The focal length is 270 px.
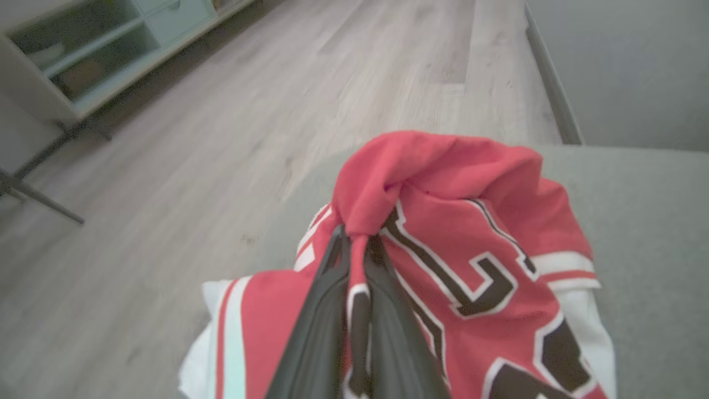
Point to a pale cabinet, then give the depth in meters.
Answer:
[83, 61], 1.257 meters

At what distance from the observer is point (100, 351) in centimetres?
60.2

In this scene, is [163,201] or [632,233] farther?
[163,201]

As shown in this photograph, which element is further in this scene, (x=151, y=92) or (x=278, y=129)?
(x=151, y=92)

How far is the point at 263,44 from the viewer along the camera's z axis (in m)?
1.740

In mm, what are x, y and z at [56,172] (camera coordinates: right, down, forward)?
(-1397, -186, 1197)

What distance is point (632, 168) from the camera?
0.671 feet

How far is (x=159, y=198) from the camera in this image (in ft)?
3.021

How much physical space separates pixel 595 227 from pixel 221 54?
7.204 feet

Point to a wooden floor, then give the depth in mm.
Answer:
[221,111], 1242 mm

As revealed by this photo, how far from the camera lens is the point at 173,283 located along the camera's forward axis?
2.249 ft

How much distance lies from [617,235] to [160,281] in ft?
2.882

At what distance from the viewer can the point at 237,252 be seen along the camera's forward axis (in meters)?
0.710

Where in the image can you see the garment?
(476, 221)

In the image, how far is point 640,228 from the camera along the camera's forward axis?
0.538ft

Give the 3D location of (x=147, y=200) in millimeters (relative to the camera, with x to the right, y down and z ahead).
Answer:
(-722, -37, 926)

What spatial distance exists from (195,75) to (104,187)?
93.9cm

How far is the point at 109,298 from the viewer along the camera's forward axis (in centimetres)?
68.9

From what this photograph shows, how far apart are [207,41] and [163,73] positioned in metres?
0.488
